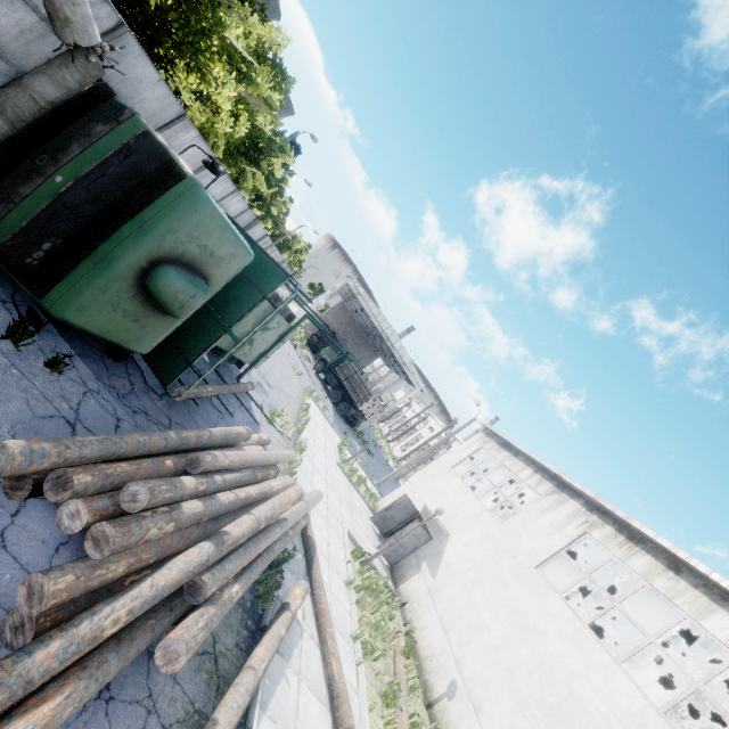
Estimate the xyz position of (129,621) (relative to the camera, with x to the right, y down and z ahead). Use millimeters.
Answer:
(-2283, 2493, 3537)

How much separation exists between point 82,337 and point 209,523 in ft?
13.3

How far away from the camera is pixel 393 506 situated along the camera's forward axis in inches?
709

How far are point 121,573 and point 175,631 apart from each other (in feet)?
2.82

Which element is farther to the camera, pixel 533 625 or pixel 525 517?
pixel 525 517

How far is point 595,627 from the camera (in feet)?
78.3

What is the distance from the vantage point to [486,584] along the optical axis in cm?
1246

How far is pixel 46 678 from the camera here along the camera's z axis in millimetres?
2812

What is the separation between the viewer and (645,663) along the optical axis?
21.1 m

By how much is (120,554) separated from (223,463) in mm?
2383

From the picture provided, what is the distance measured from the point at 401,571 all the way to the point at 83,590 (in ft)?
47.0

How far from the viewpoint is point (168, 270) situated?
217 inches

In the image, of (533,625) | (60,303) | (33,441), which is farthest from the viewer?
(533,625)

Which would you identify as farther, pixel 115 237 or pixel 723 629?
pixel 723 629

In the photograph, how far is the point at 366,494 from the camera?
2053 centimetres

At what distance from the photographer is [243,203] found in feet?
53.6

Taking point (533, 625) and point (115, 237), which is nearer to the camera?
point (115, 237)

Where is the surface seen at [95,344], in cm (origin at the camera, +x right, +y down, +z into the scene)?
(-493, -36, 667)

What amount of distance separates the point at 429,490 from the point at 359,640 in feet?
36.7

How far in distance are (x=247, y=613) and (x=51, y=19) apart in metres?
8.75

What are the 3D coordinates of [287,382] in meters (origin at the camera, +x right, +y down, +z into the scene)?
(-4.37, 1.00, 20.73)

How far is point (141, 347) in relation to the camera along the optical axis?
6.40 metres

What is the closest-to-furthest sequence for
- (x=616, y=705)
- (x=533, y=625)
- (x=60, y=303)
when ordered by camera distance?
(x=60, y=303) < (x=616, y=705) < (x=533, y=625)
